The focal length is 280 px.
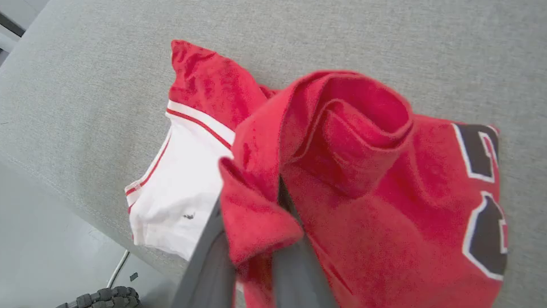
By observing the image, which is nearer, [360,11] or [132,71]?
[360,11]

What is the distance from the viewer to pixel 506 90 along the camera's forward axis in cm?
17.9

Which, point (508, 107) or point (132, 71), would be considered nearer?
point (508, 107)

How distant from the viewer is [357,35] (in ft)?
0.753

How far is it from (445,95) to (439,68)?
2.2 cm

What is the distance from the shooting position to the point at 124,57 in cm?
32.9

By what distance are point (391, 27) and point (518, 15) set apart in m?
0.081

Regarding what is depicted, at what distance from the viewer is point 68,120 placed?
309 mm

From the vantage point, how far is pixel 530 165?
0.162 meters

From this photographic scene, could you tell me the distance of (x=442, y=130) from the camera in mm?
183

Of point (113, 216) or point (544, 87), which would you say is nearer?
point (544, 87)

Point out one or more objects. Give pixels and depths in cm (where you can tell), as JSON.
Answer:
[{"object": "jersey", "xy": [375, 205]}, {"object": "grey cushion", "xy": [347, 0], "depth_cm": 25.0}]

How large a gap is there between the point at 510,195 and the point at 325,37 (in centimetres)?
17.0

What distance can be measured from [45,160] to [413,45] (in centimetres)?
38.3

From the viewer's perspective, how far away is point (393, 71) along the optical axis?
0.207 meters

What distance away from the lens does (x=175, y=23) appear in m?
0.323

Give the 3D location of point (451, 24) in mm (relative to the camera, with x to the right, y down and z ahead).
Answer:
(129, -94, 209)

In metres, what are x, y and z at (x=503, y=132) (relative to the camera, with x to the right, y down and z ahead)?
(0.137, -0.013, 0.172)
